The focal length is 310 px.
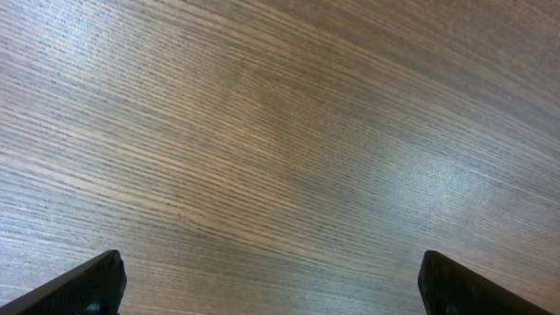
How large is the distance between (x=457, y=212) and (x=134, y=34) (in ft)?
0.793

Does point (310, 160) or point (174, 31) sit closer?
point (174, 31)

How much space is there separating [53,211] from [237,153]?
0.104m

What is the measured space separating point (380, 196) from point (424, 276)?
118 millimetres

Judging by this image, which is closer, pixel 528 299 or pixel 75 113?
pixel 75 113

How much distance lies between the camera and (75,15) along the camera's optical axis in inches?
5.60

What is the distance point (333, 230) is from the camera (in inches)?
8.11

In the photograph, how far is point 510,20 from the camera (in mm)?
198

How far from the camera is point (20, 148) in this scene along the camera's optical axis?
150mm

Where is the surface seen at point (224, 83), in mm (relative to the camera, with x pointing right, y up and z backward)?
(-30, 40, -166)

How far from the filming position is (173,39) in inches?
6.10

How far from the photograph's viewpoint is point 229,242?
7.49 inches

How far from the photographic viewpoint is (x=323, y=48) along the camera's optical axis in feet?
0.570

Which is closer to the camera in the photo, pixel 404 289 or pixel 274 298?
pixel 274 298

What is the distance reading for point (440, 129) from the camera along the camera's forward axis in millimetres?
206

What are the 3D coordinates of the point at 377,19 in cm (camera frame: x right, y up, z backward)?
(5.7, 8.0, -17.7)

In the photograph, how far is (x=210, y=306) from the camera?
198 mm

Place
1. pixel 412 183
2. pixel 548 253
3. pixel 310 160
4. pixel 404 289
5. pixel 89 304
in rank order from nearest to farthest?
pixel 89 304 < pixel 310 160 < pixel 412 183 < pixel 404 289 < pixel 548 253

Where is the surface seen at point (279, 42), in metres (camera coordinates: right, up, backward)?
(-0.001, 0.063, -0.167)

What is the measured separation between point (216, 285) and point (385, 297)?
0.420ft

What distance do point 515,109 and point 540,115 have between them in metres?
0.025

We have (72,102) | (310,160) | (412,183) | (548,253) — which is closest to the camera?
(72,102)
